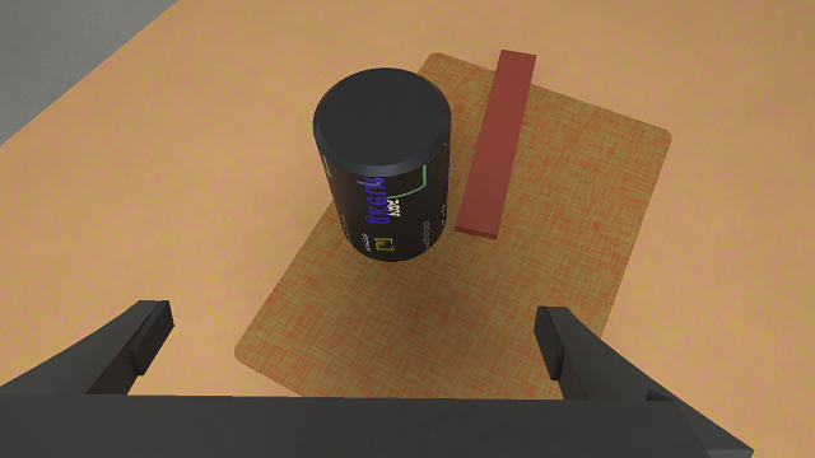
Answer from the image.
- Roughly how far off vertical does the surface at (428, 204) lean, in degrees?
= 0
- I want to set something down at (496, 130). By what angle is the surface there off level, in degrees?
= 0
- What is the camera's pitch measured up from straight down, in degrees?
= 28
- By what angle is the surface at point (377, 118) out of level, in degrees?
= 0
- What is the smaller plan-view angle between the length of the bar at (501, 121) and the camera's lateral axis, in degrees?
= 75
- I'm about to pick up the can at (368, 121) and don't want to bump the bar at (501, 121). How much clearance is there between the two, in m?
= 0.007
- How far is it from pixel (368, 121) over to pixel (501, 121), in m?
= 0.157
